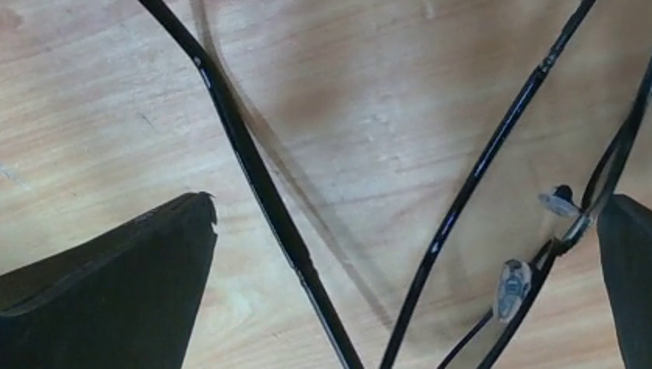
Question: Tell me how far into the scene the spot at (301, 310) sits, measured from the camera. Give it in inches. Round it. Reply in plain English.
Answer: 8 inches.

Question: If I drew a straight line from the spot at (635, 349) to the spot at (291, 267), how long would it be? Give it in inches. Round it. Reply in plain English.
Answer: Best guess: 4 inches.

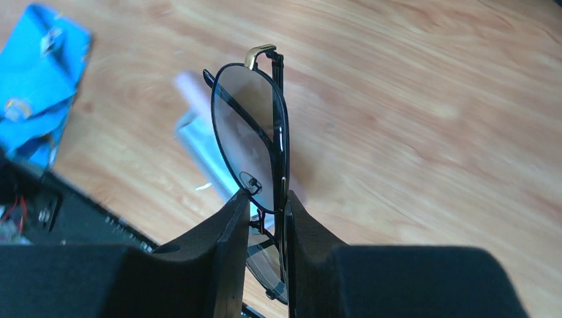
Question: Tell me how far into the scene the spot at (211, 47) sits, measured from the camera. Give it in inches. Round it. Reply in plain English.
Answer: 13 inches.

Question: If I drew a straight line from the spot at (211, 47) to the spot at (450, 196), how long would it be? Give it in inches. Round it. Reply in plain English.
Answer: Best guess: 12 inches.

